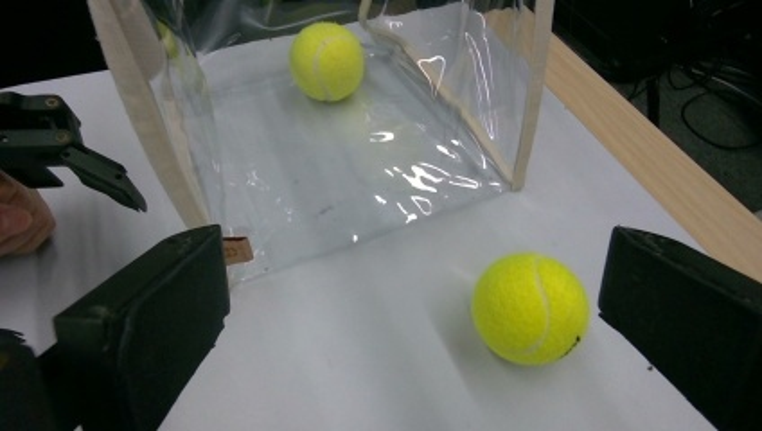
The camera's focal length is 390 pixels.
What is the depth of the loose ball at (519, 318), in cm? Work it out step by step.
Real size ≈ 6.4 cm
Edge pixels: (489, 349), (568, 270)
Apparent size = √((568 − 489)² + (349 − 270)²) = 112 px
Depth = focal length × real size ÷ apparent size = 390 × 6.4 ÷ 112 = 22.3 cm
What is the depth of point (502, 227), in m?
0.306
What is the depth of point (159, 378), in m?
0.060
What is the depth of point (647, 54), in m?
1.336
